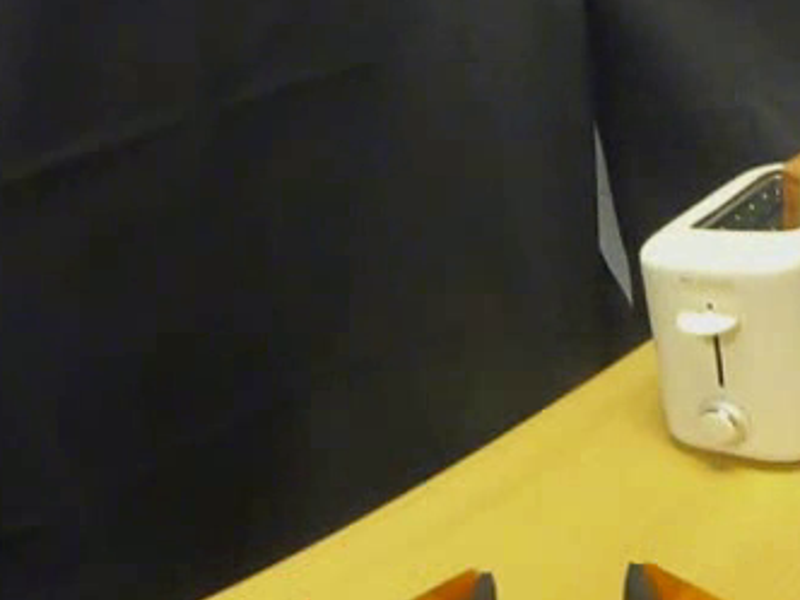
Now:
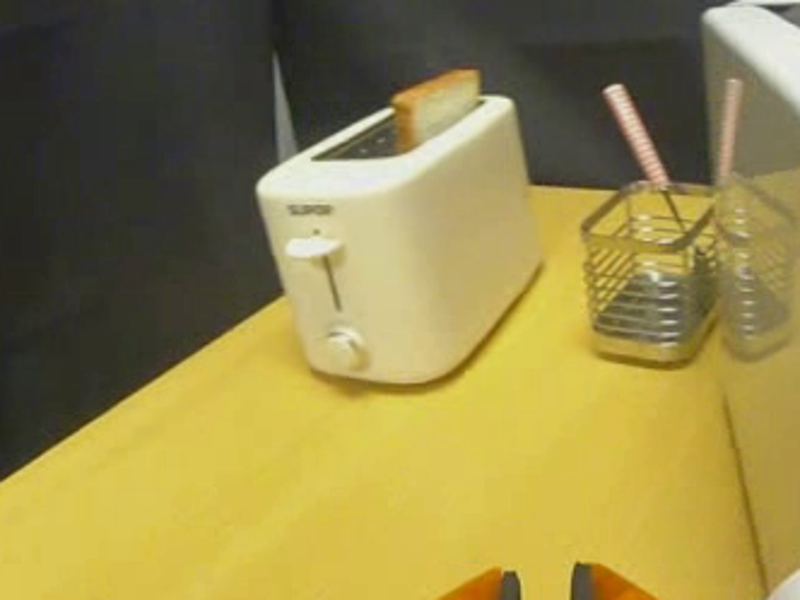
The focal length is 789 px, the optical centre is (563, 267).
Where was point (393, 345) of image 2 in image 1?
[774, 422]
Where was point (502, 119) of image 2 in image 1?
out of view
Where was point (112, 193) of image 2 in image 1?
[433, 238]
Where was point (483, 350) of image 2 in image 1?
out of view
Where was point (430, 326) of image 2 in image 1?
out of view
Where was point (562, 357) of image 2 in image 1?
out of view
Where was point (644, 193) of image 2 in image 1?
out of view
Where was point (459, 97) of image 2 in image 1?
out of view
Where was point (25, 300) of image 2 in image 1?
[336, 340]
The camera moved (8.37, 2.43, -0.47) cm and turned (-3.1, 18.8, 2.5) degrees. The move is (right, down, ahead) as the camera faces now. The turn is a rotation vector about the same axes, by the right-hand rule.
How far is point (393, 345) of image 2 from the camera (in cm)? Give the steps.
Same point in image 1: (774, 422)
Lens distortion: too large to triangulate
Depth ~ 49.1 cm
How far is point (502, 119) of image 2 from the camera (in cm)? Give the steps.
Same point in image 1: out of view, so can't triangulate
Depth ~ 57.0 cm
